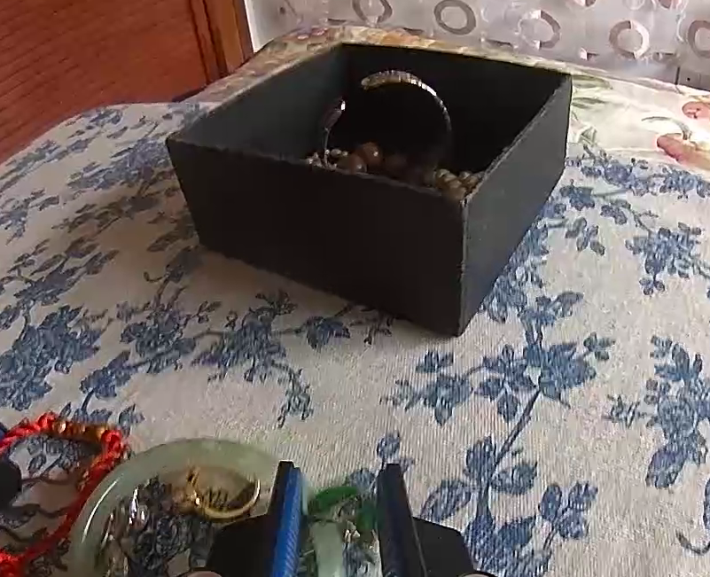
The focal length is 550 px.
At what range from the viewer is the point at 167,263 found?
0.774 ft

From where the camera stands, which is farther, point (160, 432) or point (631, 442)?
point (160, 432)

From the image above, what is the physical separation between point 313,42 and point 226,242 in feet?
4.051

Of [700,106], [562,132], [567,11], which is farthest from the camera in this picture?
[567,11]

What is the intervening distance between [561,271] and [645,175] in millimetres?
102

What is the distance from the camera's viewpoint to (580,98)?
1025mm

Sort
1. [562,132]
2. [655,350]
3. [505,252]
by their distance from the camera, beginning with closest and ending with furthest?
1. [655,350]
2. [505,252]
3. [562,132]

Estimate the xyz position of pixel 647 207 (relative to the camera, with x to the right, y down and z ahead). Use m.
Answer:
(0.139, -0.041, 0.232)

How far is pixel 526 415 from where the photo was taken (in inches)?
6.18

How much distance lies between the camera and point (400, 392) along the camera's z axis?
169mm

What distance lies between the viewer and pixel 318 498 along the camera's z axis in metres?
0.141

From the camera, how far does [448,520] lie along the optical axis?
0.441 ft

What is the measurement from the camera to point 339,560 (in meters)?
0.126

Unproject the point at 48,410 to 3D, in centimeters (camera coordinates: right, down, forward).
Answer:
(-11.5, 4.3, 17.7)

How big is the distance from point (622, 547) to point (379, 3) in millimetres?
2169

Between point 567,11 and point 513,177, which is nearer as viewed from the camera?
point 513,177

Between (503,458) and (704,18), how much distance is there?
200.7 cm

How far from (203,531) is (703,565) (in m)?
0.141

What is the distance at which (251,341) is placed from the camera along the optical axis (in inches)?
7.61

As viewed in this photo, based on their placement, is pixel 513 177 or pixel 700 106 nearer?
pixel 513 177

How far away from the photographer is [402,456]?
15.1 centimetres

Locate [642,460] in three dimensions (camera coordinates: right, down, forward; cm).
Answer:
(8.5, 4.8, 13.9)

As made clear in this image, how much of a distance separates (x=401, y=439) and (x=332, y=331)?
51mm
